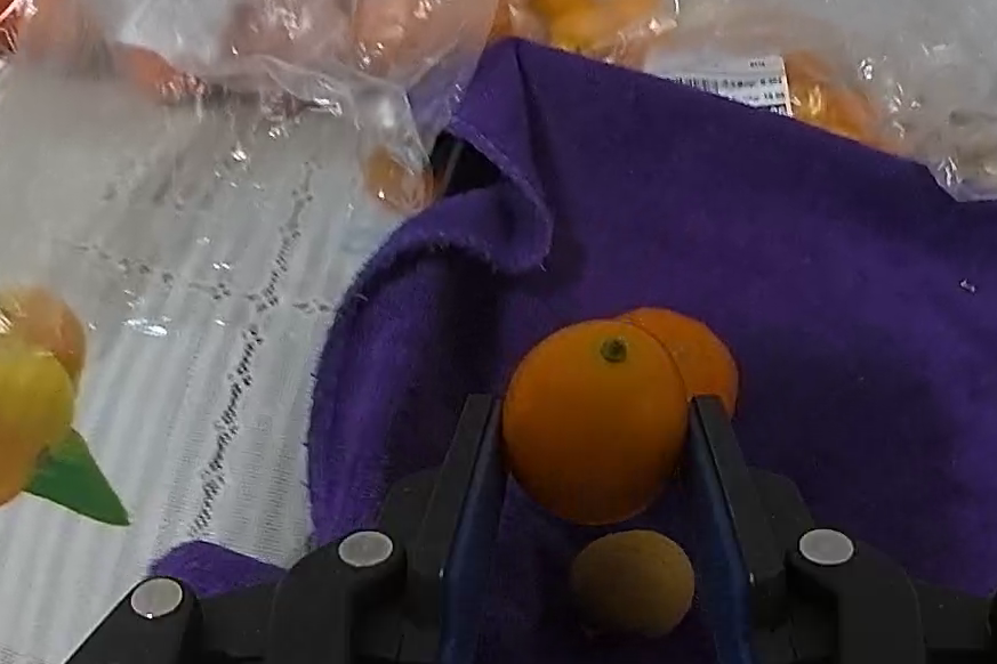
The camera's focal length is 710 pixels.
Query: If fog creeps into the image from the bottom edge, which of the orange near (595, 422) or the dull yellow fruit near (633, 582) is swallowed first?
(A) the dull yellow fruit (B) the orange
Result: A
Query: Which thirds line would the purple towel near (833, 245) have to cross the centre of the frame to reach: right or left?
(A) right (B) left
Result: B
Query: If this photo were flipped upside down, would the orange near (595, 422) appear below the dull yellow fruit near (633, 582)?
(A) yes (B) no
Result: A
